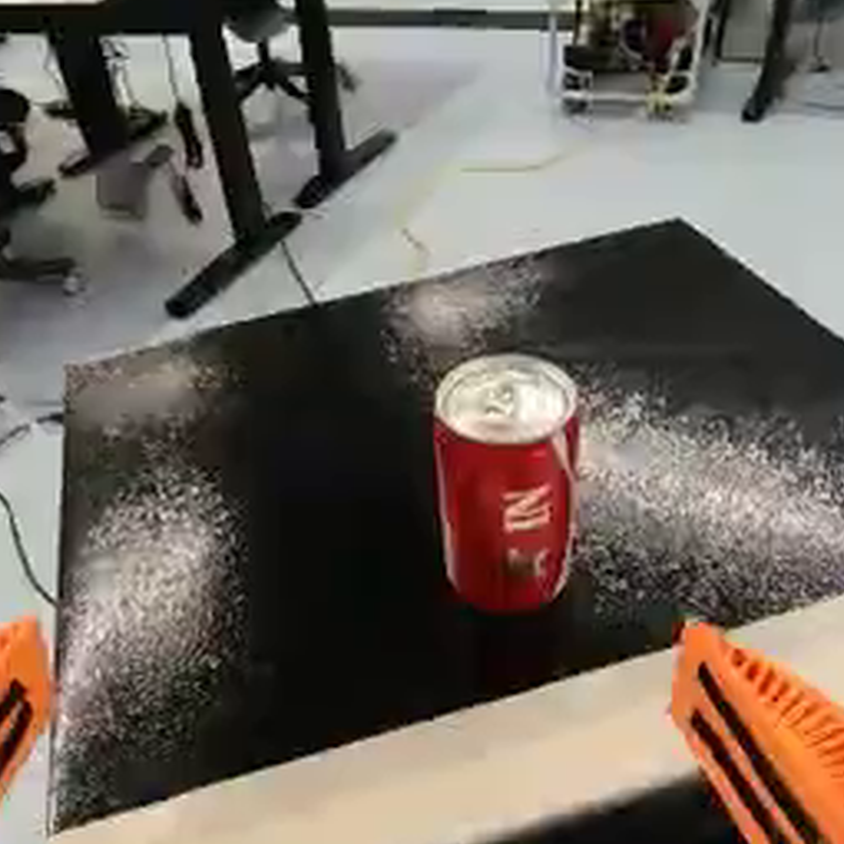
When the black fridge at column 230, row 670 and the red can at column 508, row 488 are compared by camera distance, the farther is the black fridge.
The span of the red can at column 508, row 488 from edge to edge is five centimetres.
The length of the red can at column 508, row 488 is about twelve centimetres.
